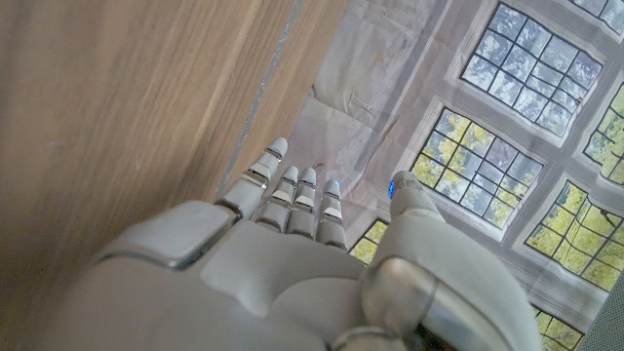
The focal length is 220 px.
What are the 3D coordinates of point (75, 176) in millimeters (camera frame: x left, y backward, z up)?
(118, -106, 3)

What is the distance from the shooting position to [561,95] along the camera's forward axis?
0.486m

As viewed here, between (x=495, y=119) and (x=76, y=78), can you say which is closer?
(x=76, y=78)

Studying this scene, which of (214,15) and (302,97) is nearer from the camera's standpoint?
(214,15)

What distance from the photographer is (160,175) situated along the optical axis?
0.530 ft

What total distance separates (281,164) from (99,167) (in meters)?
0.416

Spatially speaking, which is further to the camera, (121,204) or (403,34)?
(403,34)

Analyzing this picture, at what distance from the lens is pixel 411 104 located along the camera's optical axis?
496 millimetres

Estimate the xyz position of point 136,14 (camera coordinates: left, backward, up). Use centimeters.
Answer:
(8.4, -10.1, 7.3)

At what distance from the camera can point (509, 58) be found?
18.86 inches

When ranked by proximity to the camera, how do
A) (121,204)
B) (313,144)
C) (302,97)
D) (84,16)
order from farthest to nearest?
1. (313,144)
2. (302,97)
3. (121,204)
4. (84,16)

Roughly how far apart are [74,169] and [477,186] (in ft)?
2.086

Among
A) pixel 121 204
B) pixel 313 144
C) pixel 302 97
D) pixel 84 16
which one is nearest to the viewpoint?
pixel 84 16

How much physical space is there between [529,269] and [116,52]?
2.631 ft

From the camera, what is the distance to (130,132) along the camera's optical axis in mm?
124

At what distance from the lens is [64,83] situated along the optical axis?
88 mm

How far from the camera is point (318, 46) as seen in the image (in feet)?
1.370

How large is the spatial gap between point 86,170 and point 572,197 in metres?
0.830

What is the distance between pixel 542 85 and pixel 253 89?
0.633 meters

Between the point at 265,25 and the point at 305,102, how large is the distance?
12.49 inches

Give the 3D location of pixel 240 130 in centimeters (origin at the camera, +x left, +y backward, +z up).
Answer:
(9.0, -25.7, 5.8)

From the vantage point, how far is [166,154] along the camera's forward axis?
0.158 metres

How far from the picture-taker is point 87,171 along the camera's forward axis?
110mm
